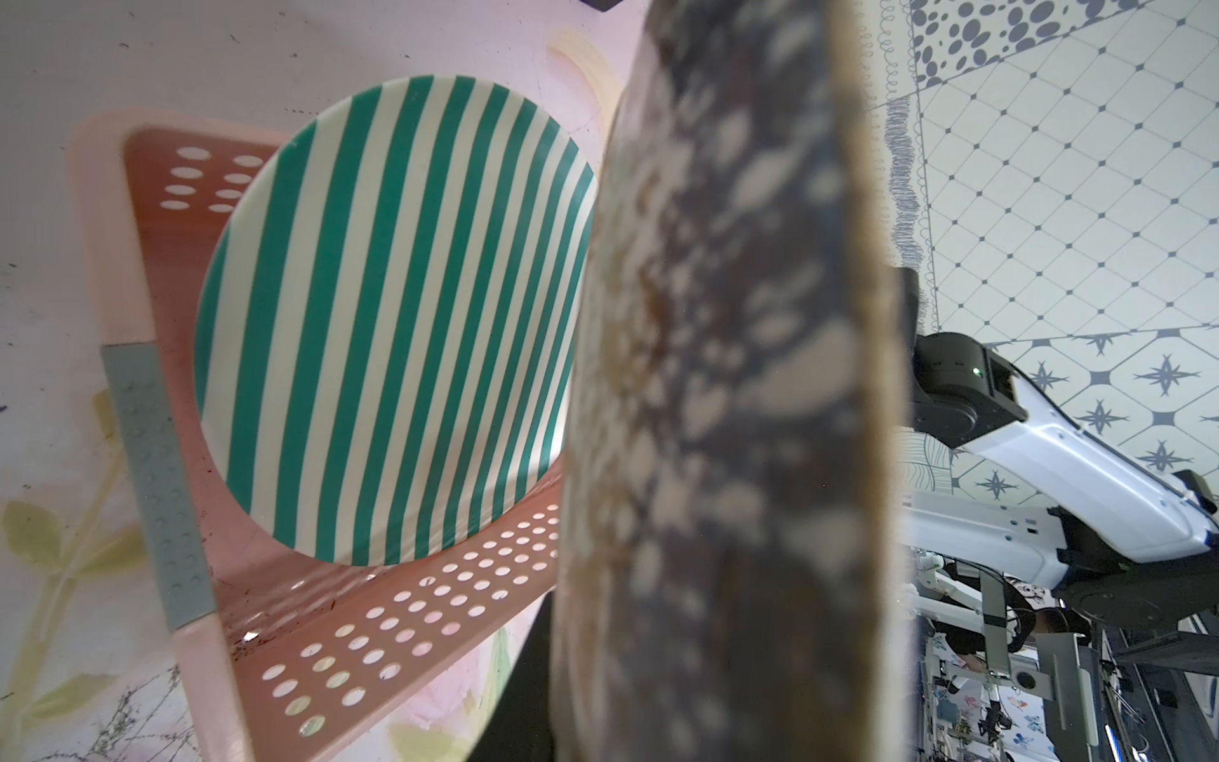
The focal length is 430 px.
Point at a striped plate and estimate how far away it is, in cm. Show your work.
Location: (387, 305)
Edges: (355, 564), (420, 76)
Apparent span = √((420 - 355)² + (564 - 76)²) = 492 px
Physical span ≈ 21.7 cm
Depth = focal length × physical span / apparent span = 430 × 21.7 / 492 = 19.0 cm
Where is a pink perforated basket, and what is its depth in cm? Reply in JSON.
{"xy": [319, 641], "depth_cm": 20.1}
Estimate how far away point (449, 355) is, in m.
0.232
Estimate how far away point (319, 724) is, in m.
0.161
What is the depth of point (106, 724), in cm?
16.5
